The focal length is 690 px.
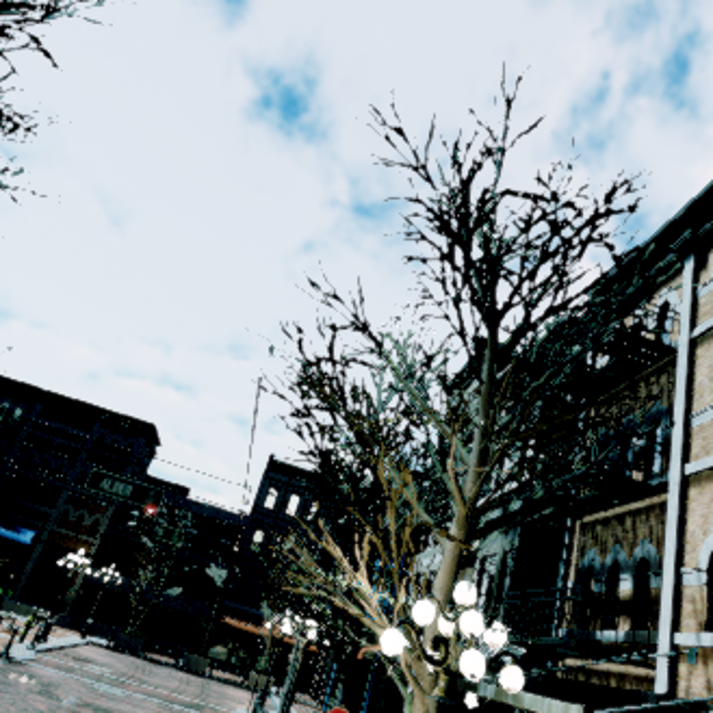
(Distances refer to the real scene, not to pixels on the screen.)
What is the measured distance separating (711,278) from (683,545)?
183 inches

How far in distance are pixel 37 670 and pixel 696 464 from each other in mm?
21415

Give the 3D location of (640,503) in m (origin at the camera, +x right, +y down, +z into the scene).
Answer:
(5.08, 2.53, 12.44)

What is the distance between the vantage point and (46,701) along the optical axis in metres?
18.8

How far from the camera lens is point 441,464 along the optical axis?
1006cm

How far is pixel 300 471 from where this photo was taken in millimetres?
51524

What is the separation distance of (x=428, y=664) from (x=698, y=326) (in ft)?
25.5

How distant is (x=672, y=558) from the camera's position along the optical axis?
35.2 ft

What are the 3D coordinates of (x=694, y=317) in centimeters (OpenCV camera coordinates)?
(613, -78, 1222)

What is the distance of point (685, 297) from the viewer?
1252 centimetres

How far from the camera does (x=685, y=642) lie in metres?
10.0

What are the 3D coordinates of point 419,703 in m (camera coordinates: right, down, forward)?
(0.72, 3.72, 8.03)

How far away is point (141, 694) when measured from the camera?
25.2 meters

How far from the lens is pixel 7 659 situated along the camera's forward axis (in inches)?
940

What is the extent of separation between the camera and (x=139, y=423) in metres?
47.9

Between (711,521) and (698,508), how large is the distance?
0.42 meters
